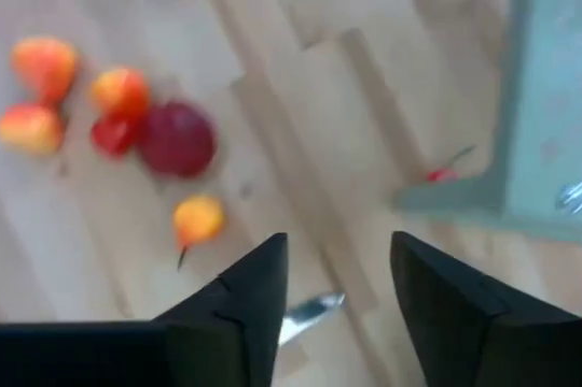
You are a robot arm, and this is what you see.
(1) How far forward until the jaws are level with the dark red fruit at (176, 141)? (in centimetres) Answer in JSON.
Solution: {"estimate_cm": 9.9}
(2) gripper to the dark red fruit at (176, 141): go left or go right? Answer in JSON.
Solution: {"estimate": "left"}
